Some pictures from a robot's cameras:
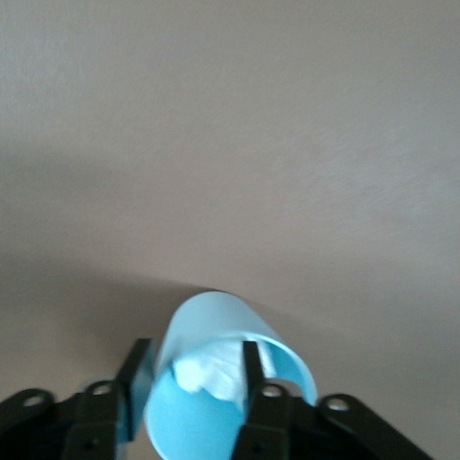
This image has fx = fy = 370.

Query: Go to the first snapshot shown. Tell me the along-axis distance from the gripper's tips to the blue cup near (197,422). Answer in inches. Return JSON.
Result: {"estimate_in": 0.7}
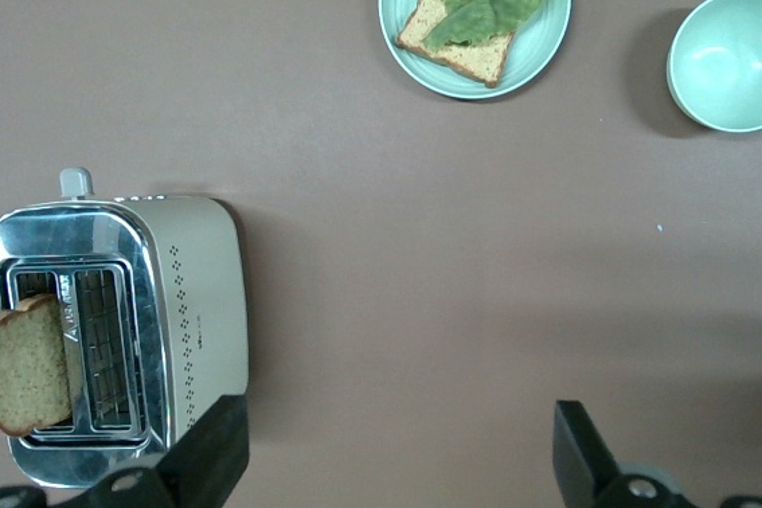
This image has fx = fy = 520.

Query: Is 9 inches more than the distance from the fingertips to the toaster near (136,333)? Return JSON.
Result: {"estimate": false}
